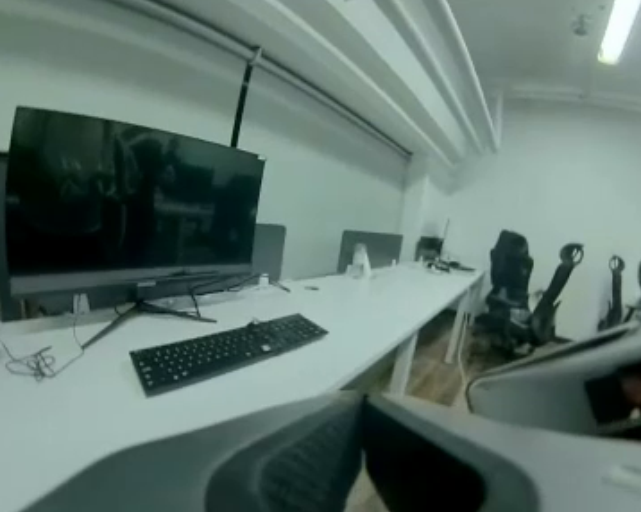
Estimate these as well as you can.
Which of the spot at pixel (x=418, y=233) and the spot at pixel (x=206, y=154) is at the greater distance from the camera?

the spot at pixel (x=418, y=233)

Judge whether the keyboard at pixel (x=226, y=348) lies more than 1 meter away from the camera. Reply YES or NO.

NO

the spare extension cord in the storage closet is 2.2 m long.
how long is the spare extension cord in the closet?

the spare extension cord is 2.2 m long.

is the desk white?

yes, it's white

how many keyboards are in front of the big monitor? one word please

one

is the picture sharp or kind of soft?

it's kind of soft and blurry, especially toward the back of the room.

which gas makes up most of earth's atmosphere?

nitrogen

